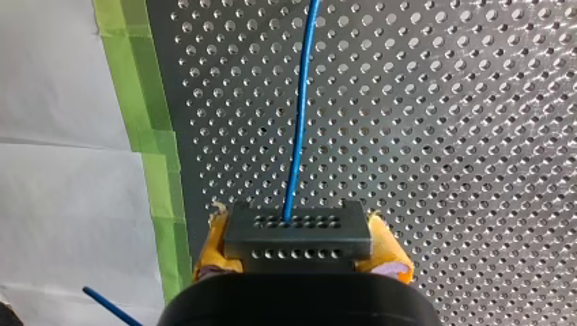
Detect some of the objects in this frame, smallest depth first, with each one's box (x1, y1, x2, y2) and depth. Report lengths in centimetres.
- green tape: [94, 0, 192, 302]; 37.7 cm
- white paper sheet: [0, 0, 129, 149]; 41.6 cm
- white paper sheet: [0, 144, 163, 325]; 50.6 cm

